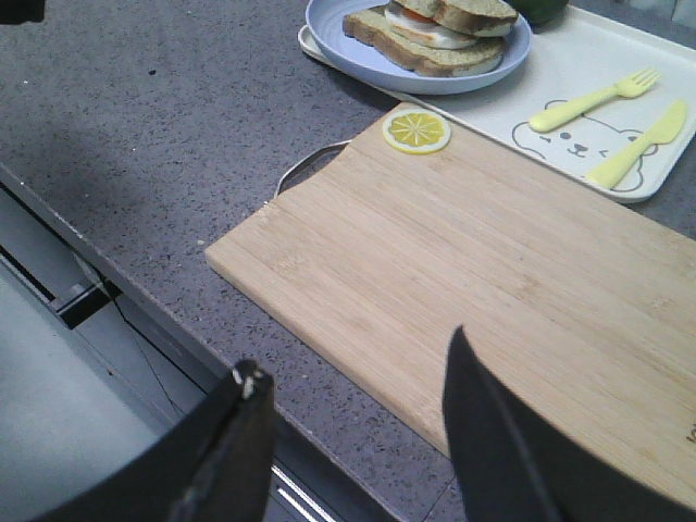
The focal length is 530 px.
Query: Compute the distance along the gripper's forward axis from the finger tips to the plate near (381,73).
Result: approx. 39.6 cm
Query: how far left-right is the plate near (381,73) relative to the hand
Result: right by 2.6 cm
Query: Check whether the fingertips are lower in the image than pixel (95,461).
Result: no
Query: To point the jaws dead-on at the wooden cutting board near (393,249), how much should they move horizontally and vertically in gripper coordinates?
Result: right by 2.9 cm, then down by 6.2 cm
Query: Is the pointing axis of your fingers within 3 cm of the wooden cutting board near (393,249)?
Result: no
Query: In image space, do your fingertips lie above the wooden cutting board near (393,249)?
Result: no
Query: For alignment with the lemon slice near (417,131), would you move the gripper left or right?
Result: right
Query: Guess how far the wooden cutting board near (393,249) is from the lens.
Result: approx. 37.6 cm
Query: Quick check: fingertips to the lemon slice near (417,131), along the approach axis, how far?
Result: approx. 36.3 cm
